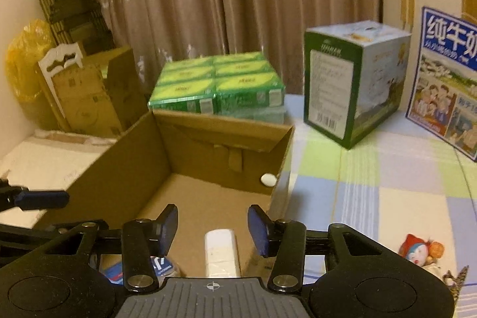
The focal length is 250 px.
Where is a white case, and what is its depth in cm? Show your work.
Pixel: (220, 255)
Endpoints: (204, 253), (238, 252)
Size in the image = sqrt((238 - 204)^2 + (253 - 252)^2) = 34 px
Physical size: about 4.2 cm
Depth = focal length * physical size / size in the image = 250 * 4.2 / 34 = 30.9 cm
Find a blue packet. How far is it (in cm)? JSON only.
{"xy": [163, 267], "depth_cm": 25.9}
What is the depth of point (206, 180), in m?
0.403
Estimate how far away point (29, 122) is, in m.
1.297
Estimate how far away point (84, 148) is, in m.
1.071
